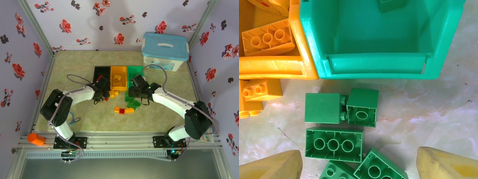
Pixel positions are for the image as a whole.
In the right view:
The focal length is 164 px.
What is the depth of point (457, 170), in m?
0.069
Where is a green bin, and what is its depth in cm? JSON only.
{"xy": [376, 63], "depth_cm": 15.7}
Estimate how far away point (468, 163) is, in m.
0.070
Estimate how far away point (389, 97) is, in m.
0.193
